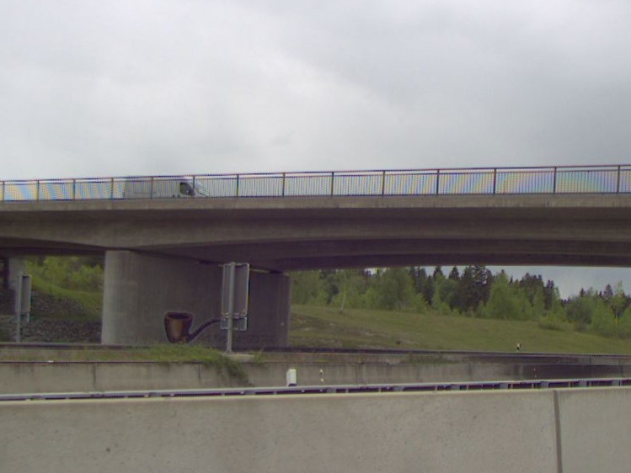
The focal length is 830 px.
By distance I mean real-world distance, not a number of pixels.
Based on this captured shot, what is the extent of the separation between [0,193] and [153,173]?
27.7 feet

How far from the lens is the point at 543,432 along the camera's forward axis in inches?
194

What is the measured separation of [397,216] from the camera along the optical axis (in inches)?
1541

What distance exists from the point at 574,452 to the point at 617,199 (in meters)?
30.1

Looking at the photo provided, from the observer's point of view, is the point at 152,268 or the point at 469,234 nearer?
the point at 469,234

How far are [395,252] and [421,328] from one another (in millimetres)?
33295

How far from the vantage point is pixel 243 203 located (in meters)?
40.3

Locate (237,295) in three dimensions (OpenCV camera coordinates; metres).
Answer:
(-2.53, 1.88, 27.32)

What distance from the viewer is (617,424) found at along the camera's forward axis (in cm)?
533

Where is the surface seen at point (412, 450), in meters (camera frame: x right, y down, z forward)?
(0.52, 1.10, 4.34)

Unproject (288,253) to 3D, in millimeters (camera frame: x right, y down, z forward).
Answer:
(-1491, 965, 47067)

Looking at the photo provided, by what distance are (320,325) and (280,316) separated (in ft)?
58.7

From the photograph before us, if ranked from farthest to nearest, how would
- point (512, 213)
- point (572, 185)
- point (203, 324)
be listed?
point (203, 324) > point (512, 213) > point (572, 185)

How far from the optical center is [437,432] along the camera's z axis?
14.6ft

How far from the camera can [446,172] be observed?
36458 millimetres

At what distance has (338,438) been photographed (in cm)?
406

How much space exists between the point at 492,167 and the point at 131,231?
2022 cm

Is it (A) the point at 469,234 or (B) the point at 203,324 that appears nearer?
(A) the point at 469,234

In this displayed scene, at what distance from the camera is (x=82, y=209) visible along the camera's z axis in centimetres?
4457

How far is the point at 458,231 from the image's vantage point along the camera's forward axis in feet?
124

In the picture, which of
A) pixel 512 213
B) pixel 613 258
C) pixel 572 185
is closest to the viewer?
pixel 572 185

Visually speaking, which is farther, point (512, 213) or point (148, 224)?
point (148, 224)

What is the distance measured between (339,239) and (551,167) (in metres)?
14.3
